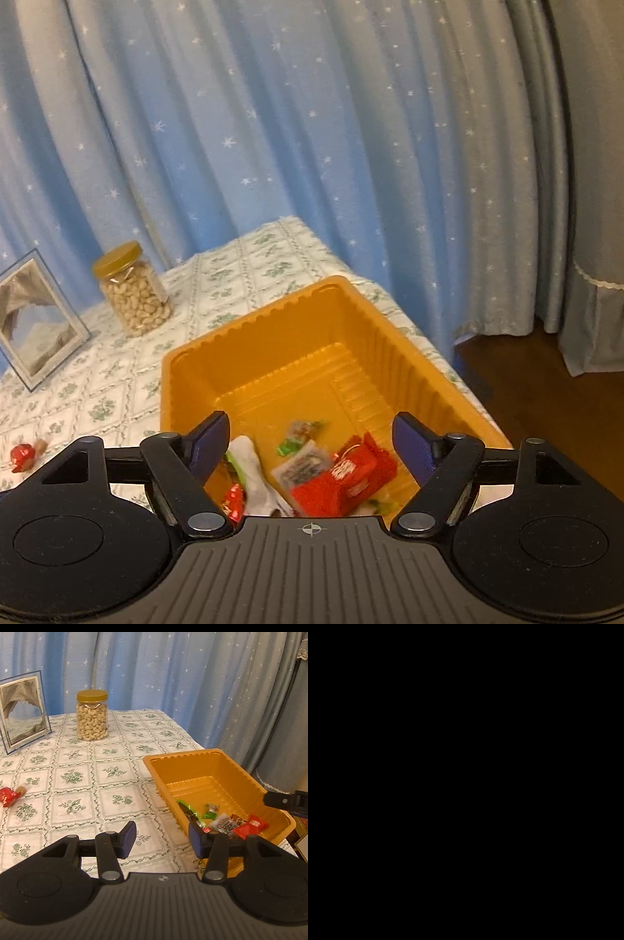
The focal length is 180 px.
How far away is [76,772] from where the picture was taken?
1.233 ft

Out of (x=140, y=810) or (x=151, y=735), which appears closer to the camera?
(x=140, y=810)

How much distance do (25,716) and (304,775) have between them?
1.821 m

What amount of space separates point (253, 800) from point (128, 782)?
0.270m

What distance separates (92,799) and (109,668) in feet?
1.977

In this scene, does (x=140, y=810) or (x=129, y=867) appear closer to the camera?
(x=129, y=867)

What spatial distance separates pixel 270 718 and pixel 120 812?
123.8 centimetres

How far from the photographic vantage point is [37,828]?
10.09 inches

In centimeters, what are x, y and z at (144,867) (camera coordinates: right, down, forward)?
(-1.5, 12.1, 24.4)

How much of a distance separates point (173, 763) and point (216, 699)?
67.1 centimetres

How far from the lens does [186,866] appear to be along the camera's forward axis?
0.251 m

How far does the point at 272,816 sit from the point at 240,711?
1.014 meters

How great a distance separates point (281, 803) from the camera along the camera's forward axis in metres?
0.167

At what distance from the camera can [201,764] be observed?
409mm

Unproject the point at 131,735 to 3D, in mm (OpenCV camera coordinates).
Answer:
(-72, -156, 536)

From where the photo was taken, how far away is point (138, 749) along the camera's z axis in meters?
0.477

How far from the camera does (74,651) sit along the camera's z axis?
18.91 inches

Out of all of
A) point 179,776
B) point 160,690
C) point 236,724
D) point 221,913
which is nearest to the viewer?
point 221,913

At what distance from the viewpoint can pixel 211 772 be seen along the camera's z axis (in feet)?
1.408

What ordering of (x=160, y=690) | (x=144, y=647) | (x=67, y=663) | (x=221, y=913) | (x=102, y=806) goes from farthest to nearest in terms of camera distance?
(x=160, y=690) → (x=144, y=647) → (x=67, y=663) → (x=102, y=806) → (x=221, y=913)

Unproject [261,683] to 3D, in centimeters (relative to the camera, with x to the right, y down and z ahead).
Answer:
(70.7, -68.0, 87.2)

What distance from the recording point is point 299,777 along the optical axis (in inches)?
39.45
